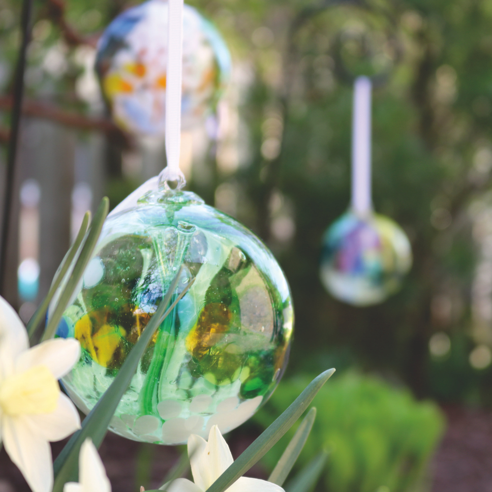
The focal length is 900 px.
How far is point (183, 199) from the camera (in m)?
0.55
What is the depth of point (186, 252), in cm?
50.6
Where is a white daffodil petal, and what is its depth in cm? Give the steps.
Position in the image: (51, 356)
Endpoints: (15, 362), (79, 352)
Span in the image = √((79 − 15)² + (362 − 352)²) = 65 px
Physical span ≈ 3.0 cm
Depth = focal length × physical span ÷ span in the image = 900 × 3.0 ÷ 65 = 41.5 cm
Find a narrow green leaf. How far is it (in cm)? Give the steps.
Position in the image: (77, 269)
Endpoints: (43, 341), (107, 197)
Span in the image = √((107 − 43)² + (341 − 197)²) = 158 px
Physical span ≈ 8.3 cm
Depth = focal length × physical span ÷ span in the image = 900 × 8.3 ÷ 158 = 47.3 cm
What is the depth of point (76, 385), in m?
0.52
